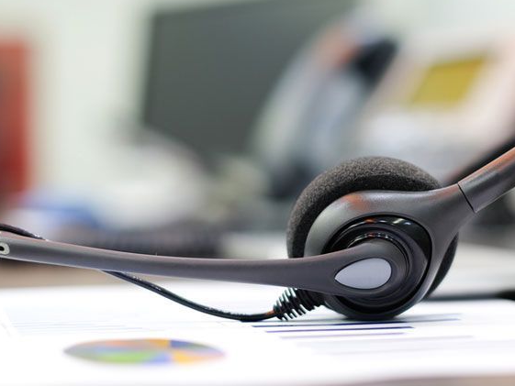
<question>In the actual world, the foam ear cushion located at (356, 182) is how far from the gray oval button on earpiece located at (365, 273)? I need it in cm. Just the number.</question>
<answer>3</answer>
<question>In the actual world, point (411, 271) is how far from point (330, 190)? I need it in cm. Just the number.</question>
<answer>4</answer>
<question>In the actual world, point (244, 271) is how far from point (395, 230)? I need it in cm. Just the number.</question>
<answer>5</answer>
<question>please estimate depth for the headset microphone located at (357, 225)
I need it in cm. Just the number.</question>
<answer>40</answer>
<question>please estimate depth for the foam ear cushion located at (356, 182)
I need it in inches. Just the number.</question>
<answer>16</answer>
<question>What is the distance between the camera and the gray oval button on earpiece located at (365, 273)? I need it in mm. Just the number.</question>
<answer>398</answer>
